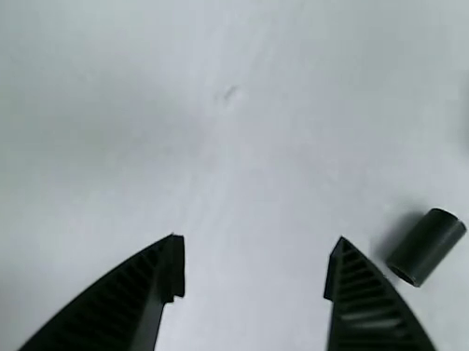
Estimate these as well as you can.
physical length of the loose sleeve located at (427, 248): 3.5 centimeters.
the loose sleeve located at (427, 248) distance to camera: 18.1 centimeters.
